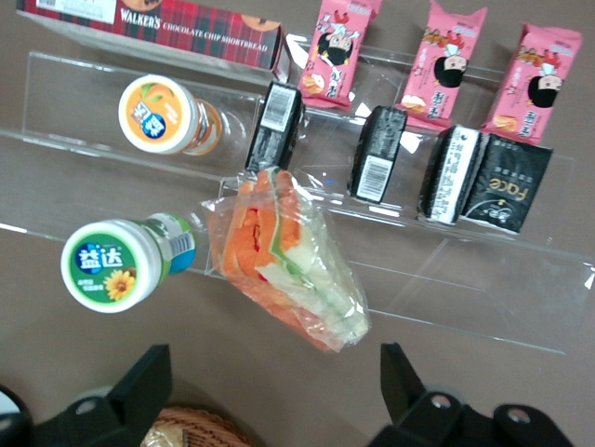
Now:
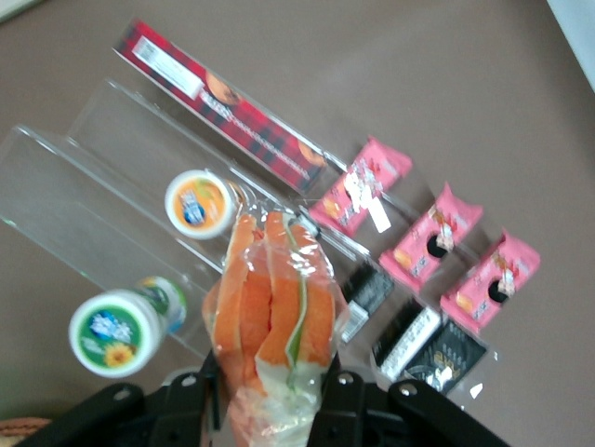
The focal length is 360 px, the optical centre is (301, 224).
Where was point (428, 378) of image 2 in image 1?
[493, 214]
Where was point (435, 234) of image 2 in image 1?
[440, 58]
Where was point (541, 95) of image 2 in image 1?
out of view
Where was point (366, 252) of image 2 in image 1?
hidden
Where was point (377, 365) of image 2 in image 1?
[427, 217]
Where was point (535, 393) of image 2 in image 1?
out of view
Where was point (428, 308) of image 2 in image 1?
[459, 128]
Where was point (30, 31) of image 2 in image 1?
out of view
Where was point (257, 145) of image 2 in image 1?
[201, 42]
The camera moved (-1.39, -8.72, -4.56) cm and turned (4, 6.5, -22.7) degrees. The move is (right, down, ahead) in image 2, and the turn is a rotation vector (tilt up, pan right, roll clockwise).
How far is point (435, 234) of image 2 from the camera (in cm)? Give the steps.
In image 1: (440, 58)
Lens distortion: small
With the camera's turn undone = (440, 58) rotated by (-4, -6.5, 22.7) degrees = (437, 147)
Parallax in y = 147 - 234 = -87 px
Pixels from centre = 147 - 224 = -77 px
Depth = (focal length * move down - pixels from centre * move ahead) / parallax = (360 * (-8.72) - (-77) * (-4.56)) / (-87) = (-3139.2 - 351.12) / (-87) = -3490.32 / (-87) = 40.1 cm
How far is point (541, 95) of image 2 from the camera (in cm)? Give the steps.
In image 1: out of view, so can't triangulate
Depth: about 47.1 cm
